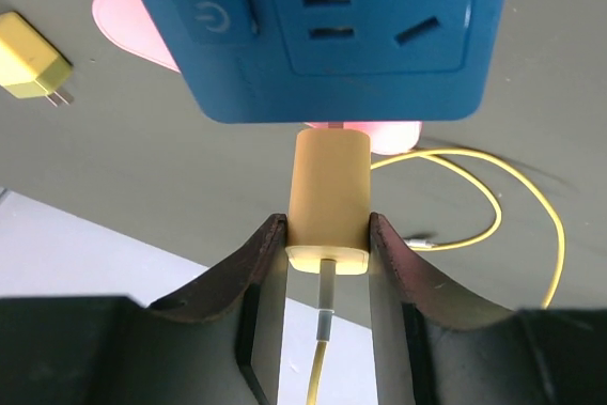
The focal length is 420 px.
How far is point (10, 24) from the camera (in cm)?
23.6
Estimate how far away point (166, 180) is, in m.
0.378
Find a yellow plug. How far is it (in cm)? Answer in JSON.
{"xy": [24, 62], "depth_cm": 24.3}
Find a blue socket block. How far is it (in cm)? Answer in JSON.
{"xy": [301, 16], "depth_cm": 6.3}
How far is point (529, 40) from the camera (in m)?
0.157
